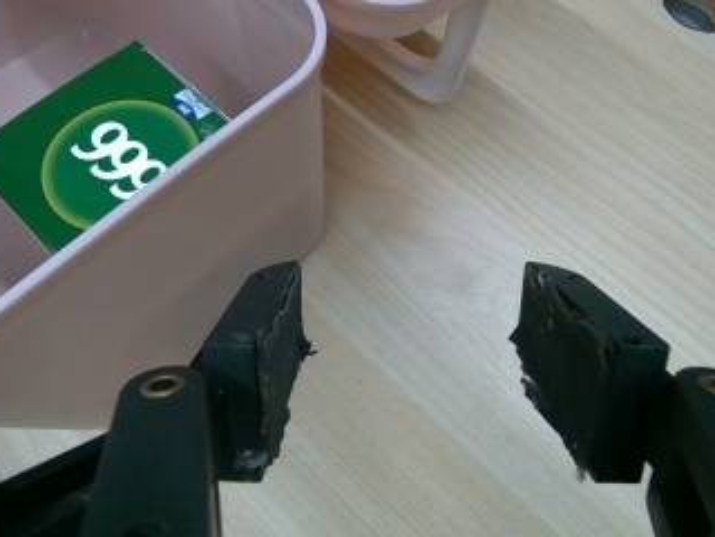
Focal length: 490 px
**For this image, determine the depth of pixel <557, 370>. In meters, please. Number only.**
0.086

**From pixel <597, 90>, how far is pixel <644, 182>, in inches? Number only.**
2.5

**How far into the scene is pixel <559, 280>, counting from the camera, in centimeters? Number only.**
9.0

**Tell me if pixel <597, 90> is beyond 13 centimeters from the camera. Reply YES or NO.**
YES

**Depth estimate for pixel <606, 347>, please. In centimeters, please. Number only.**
7.1

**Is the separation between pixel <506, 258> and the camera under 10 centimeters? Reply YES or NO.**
NO

